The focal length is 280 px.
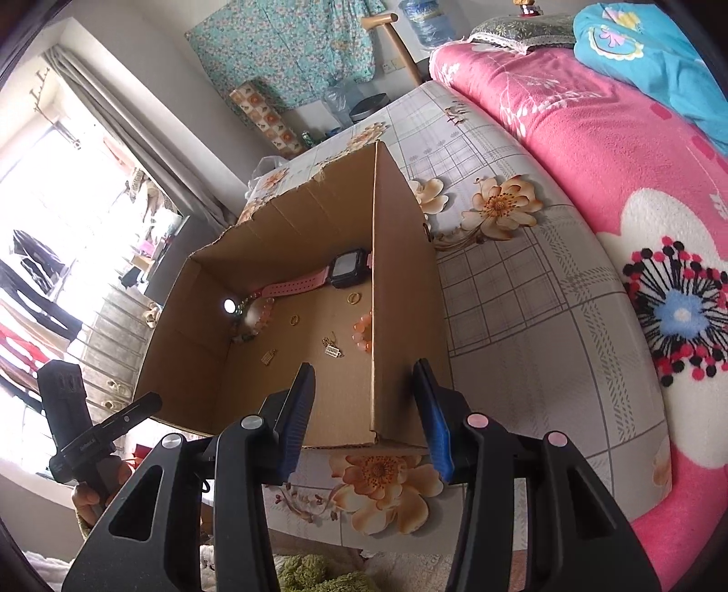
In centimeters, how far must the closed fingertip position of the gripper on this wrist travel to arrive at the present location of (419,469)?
10.3

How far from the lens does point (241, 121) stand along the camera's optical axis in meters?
1.704

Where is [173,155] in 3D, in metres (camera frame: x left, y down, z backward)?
(1.267, -0.983, -1.379)

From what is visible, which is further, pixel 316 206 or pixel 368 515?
pixel 316 206

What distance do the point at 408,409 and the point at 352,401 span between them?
12.0cm

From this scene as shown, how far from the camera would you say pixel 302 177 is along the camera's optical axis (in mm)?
553

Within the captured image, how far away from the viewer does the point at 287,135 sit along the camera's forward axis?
1.753 m

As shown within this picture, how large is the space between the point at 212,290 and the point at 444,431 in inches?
14.51

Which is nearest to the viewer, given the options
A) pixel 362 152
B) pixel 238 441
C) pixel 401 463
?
pixel 238 441

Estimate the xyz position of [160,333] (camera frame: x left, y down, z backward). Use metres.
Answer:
(0.240, 0.038, -0.271)

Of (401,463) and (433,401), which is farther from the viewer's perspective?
(401,463)

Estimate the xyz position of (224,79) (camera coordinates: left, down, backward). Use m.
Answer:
(1.021, -1.669, -1.410)

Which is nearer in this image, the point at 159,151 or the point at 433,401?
the point at 433,401

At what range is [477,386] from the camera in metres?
0.181

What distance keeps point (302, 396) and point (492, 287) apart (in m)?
0.176

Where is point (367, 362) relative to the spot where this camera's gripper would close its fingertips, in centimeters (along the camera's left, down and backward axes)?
(-0.4, 1.6, -11.0)

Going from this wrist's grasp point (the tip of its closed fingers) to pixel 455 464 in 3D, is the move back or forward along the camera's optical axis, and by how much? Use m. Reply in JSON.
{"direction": "back", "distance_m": 0.066}

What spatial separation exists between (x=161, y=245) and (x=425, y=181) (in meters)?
1.642

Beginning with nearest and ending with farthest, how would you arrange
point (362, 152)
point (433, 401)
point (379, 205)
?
point (433, 401) → point (379, 205) → point (362, 152)

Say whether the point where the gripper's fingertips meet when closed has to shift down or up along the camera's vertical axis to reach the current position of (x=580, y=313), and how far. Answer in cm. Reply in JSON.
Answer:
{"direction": "up", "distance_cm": 2.8}

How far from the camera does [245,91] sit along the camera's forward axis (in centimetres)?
140.4

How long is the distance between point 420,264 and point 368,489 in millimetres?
177

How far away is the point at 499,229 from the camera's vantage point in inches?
8.81

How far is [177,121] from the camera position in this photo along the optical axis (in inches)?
47.00

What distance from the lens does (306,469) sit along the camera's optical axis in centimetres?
21.6

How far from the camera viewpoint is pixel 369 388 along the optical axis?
22.6 centimetres

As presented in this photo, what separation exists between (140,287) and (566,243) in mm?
1899
